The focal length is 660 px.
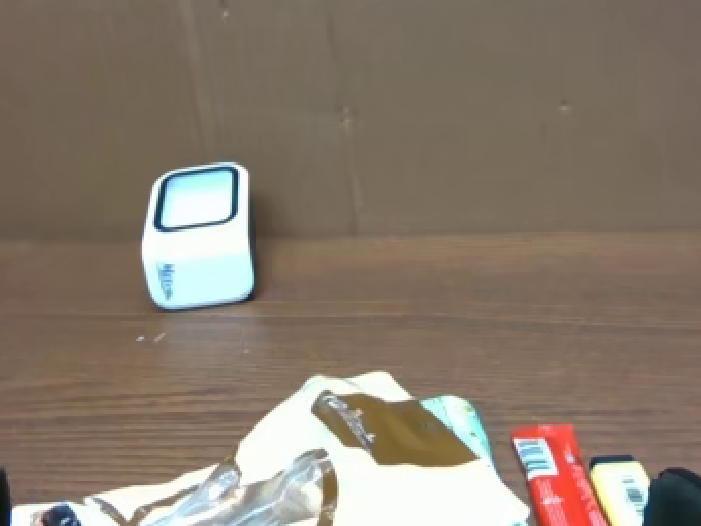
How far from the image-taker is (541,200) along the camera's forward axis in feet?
1.978

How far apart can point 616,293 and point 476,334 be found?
118 millimetres

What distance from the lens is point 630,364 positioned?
16.68 inches

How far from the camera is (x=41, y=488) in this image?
1.241 feet

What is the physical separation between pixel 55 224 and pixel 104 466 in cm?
45.7

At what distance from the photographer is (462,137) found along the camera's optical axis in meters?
0.596

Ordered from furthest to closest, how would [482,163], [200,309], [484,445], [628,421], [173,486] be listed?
[482,163] > [200,309] > [628,421] > [173,486] > [484,445]

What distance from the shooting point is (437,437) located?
0.311m

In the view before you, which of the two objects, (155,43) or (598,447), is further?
(155,43)

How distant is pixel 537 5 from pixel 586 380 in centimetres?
30.6

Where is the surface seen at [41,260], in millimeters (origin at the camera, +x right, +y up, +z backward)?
(-334, 2, -701)

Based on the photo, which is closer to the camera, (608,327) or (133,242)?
(608,327)

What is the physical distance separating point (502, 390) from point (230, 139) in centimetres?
38.2

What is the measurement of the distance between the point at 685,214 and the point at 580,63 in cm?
16.2

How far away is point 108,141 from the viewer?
2.273ft

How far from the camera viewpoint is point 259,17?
0.593 meters

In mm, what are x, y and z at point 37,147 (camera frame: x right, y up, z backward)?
(-349, 129, -721)

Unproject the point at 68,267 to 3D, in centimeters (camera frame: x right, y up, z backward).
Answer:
(-29.3, -0.4, -67.4)

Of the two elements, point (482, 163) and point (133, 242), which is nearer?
point (482, 163)

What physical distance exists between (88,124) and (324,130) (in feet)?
0.862

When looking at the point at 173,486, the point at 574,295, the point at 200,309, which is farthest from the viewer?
the point at 200,309

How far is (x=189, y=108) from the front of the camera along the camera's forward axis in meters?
0.652

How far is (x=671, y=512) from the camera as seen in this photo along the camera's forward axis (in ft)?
0.292
